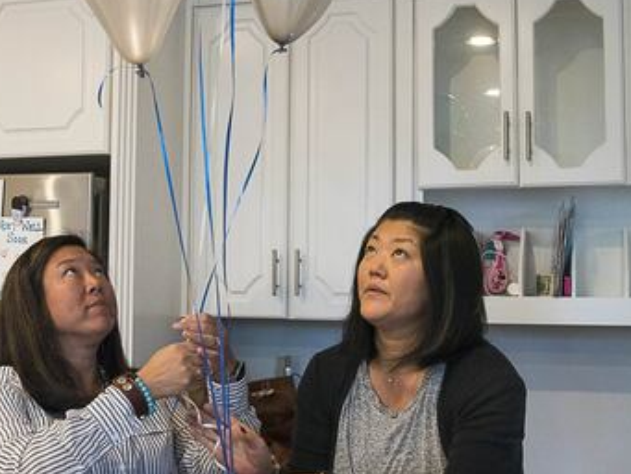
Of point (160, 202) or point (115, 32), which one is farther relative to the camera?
point (160, 202)

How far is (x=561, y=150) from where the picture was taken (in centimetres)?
279

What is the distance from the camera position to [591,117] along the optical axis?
278 centimetres

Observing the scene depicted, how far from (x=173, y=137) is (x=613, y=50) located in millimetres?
1261

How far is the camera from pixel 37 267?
5.94 ft

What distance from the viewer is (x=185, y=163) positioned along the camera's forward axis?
302 cm

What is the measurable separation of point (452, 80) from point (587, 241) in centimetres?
62

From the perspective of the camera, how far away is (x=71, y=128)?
278 cm

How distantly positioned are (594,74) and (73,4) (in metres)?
1.47

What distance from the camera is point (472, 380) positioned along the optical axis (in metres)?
1.51

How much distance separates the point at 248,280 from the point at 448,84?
804 mm

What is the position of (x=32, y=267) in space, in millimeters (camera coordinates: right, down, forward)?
(-519, 57, 1810)

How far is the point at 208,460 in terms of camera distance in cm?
182

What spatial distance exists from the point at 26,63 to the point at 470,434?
1900 mm

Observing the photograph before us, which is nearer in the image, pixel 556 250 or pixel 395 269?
pixel 395 269

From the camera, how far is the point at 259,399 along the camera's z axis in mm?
2877

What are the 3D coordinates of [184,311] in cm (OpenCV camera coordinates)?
(-40, 23, 303)

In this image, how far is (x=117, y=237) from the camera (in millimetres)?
2732

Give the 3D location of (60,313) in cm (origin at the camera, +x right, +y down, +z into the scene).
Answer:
(-46, 14, 177)

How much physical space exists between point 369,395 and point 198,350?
0.28 meters
